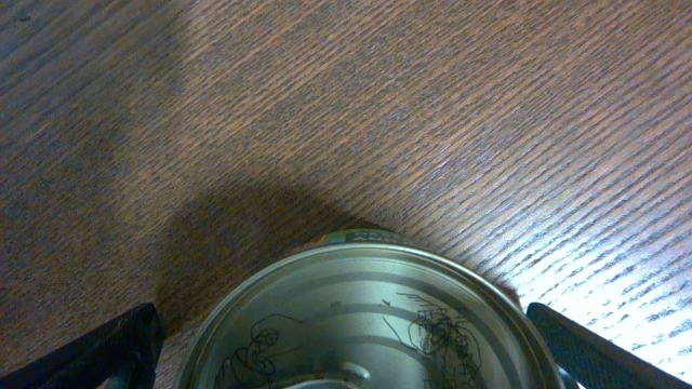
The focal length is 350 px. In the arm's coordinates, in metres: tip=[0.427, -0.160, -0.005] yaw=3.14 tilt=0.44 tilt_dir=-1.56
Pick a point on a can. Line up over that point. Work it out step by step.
Can: at (363, 313)
Spot straight below the gripper: (342, 322)
Gap right in the picture: about 0.005 m
Gap up in the picture: about 0.012 m
Picture right, in the arm's axes = (cos(yaw), sin(yaw)) = (cos(3.14), sin(3.14)) = (-1.000, 0.002)
Picture up, in the arm's axes = (-sin(yaw), cos(yaw)) = (-0.002, -1.000)
Move = gap right * picture right + gap up * picture up = 0.005 * (-1.000, 0.002) + 0.012 * (-0.002, -1.000) = (-0.005, -0.012) m
Target = tip + move = (0.427, -0.160) + (-0.005, -0.012) = (0.422, -0.172) m
Distance to move = sqrt((-0.005)^2 + (-0.012)^2) = 0.013 m
Lined up before the move (within 0.02 m)? 0.013 < 0.02, so yes
